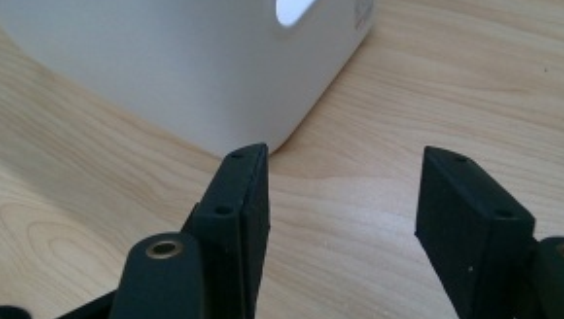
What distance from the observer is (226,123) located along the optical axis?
8.81 inches

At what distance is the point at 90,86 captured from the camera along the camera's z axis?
293 mm

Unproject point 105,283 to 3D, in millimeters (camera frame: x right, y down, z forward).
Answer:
(-99, 70, 243)

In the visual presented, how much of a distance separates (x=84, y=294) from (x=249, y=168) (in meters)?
0.196

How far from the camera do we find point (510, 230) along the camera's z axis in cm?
7.0

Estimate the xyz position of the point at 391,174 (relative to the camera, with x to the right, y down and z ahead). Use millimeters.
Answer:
(65, 9, 247)

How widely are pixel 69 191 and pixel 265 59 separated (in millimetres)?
169

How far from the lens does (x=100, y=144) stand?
11.80 inches

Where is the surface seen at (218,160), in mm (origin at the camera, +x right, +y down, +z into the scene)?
(-40, 1, 275)

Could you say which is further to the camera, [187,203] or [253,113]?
[187,203]

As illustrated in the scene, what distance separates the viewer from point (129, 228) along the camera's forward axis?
0.852 ft

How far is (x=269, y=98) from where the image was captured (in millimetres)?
219

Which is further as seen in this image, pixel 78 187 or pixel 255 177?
pixel 78 187

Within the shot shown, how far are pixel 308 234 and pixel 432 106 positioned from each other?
0.117 meters

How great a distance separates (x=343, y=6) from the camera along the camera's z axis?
240 millimetres

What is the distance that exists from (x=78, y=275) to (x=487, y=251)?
0.786 ft

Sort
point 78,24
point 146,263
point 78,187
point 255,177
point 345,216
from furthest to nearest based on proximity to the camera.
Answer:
1. point 78,187
2. point 345,216
3. point 78,24
4. point 255,177
5. point 146,263

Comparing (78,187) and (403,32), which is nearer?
(78,187)

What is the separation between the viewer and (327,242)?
23.2 centimetres

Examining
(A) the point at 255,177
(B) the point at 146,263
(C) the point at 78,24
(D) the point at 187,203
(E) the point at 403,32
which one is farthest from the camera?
(E) the point at 403,32

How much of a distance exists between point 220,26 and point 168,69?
0.037 metres

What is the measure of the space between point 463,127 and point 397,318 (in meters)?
0.124

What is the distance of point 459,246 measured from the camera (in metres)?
0.081
